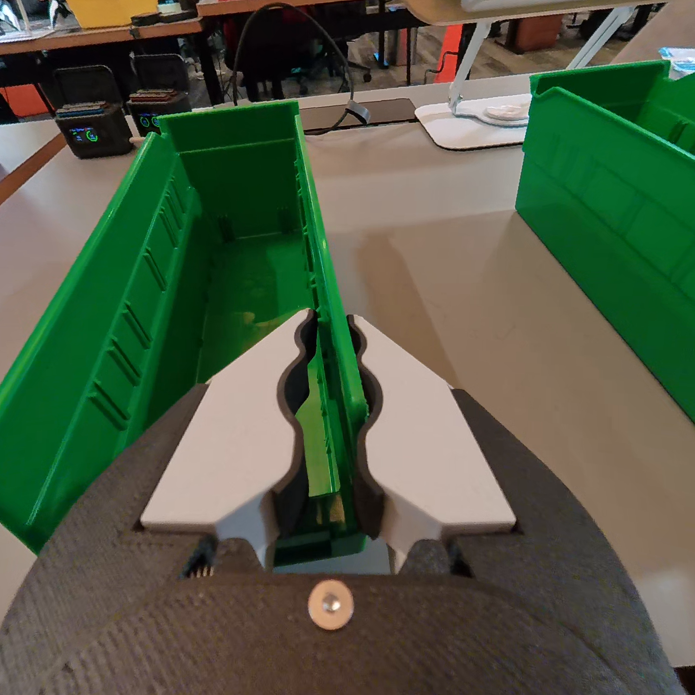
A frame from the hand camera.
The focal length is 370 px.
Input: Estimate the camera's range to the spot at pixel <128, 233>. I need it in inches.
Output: I'd estimate 7.5 in.
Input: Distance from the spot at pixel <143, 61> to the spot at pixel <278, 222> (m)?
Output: It's about 0.399 m.
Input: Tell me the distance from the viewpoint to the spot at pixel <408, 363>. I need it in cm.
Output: I'd estimate 10.4 cm.
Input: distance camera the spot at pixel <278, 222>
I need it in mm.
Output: Looks like 334 mm.
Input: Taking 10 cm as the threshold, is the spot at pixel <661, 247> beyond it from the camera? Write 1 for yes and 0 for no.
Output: 1
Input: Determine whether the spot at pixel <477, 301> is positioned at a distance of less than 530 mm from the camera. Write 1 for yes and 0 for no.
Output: 1
